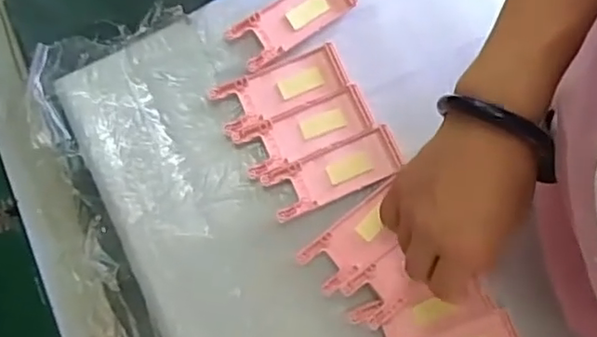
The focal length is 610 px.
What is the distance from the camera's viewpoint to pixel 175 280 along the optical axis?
0.454 metres

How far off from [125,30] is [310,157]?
0.614ft

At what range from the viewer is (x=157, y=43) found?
474 millimetres

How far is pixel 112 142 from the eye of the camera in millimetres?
462

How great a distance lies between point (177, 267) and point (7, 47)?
0.221 metres

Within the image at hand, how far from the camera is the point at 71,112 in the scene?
46.4 cm

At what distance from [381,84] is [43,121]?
26.2cm

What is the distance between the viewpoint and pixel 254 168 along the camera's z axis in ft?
1.524

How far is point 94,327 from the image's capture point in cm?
45.3

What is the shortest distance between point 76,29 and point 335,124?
0.226 meters

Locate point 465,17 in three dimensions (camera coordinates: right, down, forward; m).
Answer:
(0.136, -0.123, 0.498)

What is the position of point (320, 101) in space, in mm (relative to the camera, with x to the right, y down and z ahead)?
(17, -52, 481)

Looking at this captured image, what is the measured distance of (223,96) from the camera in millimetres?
472

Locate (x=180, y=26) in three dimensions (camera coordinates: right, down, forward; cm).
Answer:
(-9.1, -11.0, 47.7)

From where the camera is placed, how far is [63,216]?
0.465 metres

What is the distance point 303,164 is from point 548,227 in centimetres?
18.6

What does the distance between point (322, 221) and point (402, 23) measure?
0.571 feet

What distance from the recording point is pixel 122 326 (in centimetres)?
45.1
